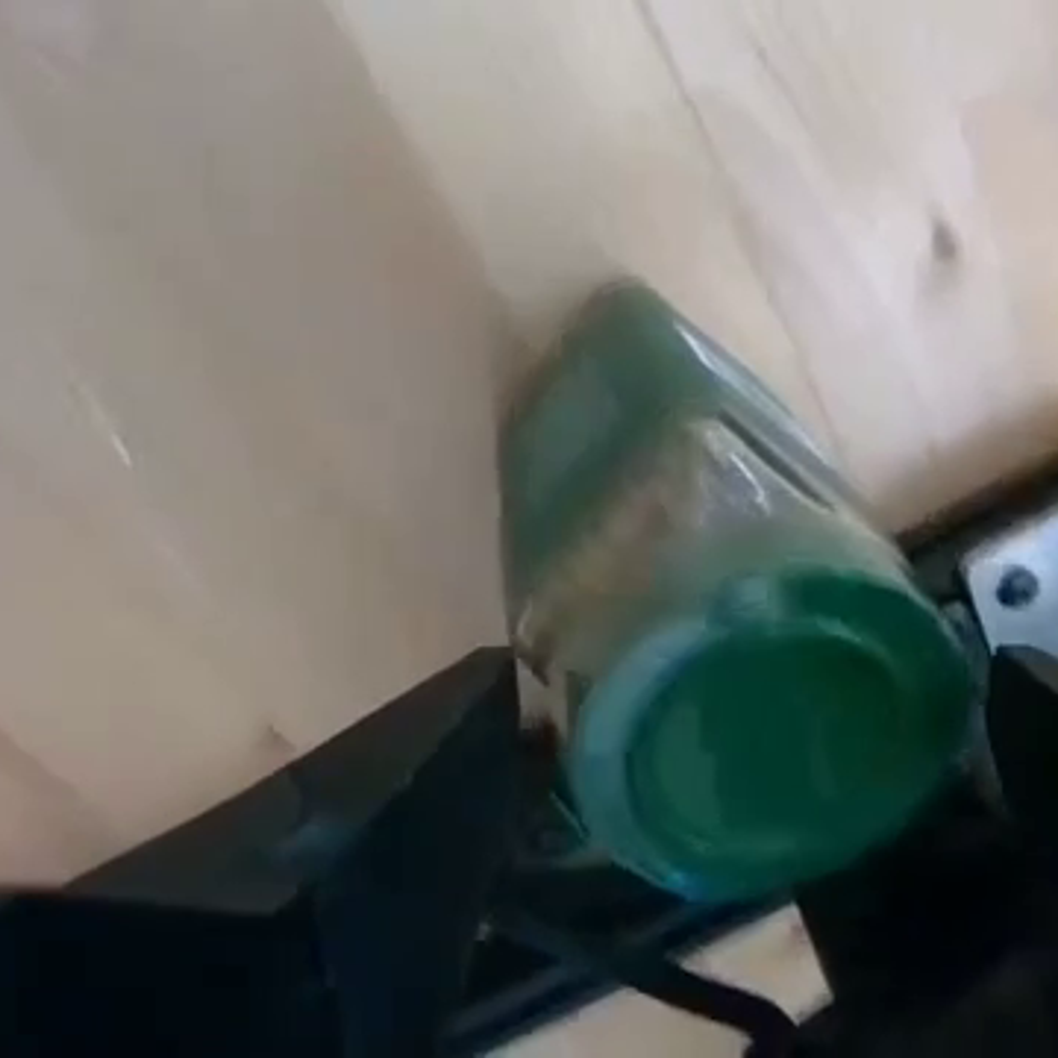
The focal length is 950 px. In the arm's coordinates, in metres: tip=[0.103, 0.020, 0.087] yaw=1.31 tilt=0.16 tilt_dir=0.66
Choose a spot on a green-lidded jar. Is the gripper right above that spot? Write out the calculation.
Green-lidded jar: at (718, 677)
Spot straight below the gripper: (662, 408)
Error right in the image ≈ -0.007 m, ignoring height (the point only appears right of the landing spot because of the viewpoint)
Error up in the image ≈ 0.008 m, ignoring height (the point only appears below the landing spot because of the viewpoint)
Image right, in the arm's axes = (cos(yaw), sin(yaw)) = (cos(1.31), sin(1.31)) = (0.258, 0.966)
Image up, in the arm's axes = (-sin(yaw), cos(yaw)) = (-0.966, 0.258)
Move = error right × image right + error up × image up = -0.007 × (0.258, 0.966) + 0.008 × (-0.966, 0.258) = (-0.010, -0.005) m
Target = tip + move = (0.103, 0.020) + (-0.010, -0.005) = (0.093, 0.015) m
Distance to move = √((-0.010)² + (-0.005)²) = 0.011 m
Lined up (within 0.02 m)? 0.011 < 0.02, so yes
